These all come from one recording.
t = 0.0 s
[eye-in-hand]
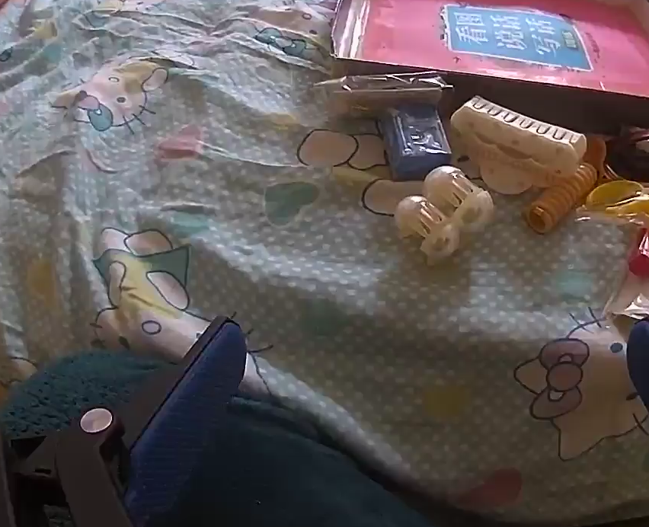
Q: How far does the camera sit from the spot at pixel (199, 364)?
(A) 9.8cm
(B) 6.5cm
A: A
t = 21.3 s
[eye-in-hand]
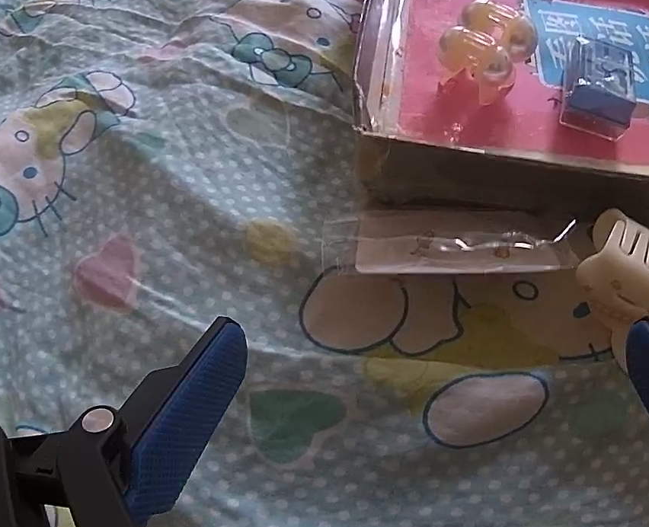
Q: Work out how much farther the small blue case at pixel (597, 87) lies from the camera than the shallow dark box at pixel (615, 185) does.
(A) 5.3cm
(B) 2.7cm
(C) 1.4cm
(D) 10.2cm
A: B
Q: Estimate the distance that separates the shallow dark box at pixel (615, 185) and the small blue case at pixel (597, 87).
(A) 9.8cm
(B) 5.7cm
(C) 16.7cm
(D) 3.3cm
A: B
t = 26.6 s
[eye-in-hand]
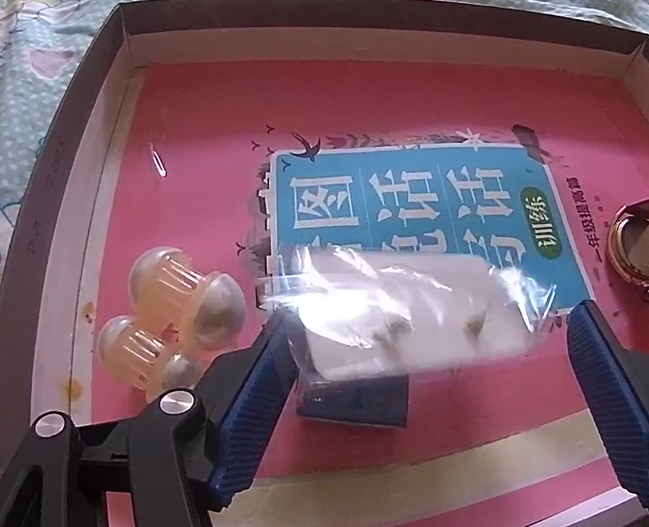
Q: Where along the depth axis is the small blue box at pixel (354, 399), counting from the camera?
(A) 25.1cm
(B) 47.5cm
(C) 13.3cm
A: C
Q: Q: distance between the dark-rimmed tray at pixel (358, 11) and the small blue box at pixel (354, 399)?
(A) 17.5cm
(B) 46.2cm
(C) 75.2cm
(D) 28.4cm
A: A
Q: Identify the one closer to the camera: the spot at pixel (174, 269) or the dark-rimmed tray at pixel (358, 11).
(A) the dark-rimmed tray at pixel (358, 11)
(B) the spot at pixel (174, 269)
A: B
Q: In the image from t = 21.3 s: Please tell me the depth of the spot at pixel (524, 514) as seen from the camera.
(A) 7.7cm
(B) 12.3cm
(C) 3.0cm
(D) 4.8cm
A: B
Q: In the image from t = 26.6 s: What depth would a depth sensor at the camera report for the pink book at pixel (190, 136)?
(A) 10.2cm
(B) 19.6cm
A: B
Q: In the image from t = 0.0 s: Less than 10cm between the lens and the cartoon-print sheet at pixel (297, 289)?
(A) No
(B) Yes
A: A
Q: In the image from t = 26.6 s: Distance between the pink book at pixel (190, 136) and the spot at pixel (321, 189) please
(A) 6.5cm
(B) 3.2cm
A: A
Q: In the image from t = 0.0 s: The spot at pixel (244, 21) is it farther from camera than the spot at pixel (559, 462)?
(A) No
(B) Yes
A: B
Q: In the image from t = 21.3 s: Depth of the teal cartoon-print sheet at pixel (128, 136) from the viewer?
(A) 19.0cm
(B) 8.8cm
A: A
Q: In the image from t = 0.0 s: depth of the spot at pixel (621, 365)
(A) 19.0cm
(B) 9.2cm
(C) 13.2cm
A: A
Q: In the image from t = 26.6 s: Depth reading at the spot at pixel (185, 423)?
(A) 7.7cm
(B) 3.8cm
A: A
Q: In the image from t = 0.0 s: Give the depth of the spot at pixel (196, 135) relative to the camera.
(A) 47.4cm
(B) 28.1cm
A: B
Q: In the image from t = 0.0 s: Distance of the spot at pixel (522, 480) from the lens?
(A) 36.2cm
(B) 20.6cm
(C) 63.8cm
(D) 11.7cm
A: B
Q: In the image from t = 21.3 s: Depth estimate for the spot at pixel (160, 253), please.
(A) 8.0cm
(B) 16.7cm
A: B
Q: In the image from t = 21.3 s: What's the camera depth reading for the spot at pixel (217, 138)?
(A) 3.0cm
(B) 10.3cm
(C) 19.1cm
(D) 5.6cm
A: C
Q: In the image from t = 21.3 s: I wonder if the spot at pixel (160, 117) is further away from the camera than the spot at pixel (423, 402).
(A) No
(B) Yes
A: B
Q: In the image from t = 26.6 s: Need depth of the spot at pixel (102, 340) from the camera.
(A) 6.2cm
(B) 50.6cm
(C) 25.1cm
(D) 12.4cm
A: D
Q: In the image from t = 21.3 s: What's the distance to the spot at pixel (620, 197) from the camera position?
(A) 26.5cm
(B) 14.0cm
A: B
